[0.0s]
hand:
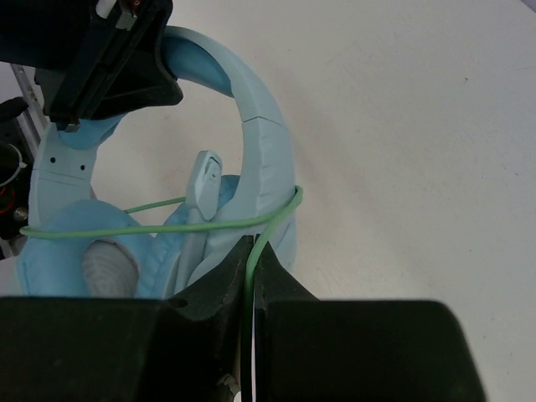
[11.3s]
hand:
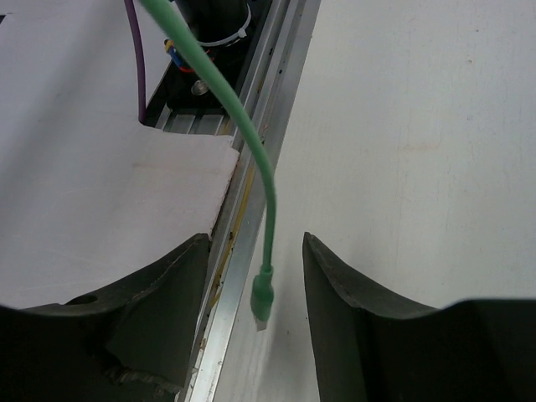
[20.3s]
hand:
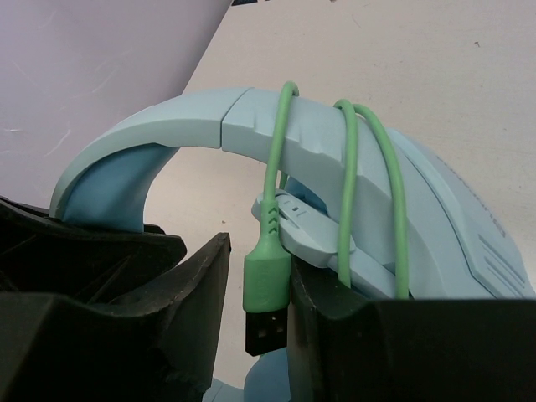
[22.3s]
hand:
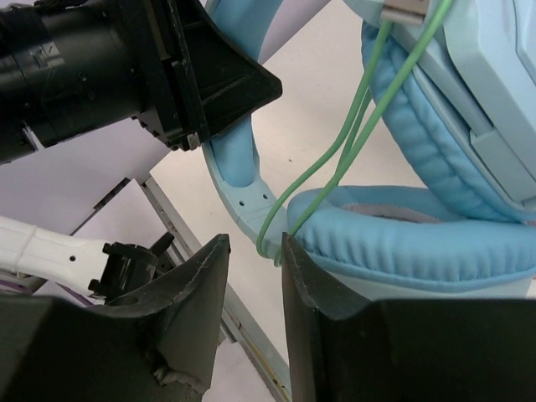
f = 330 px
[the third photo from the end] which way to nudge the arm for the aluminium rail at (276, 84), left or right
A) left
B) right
B) right
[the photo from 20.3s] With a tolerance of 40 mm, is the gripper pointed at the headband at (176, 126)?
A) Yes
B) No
B) No
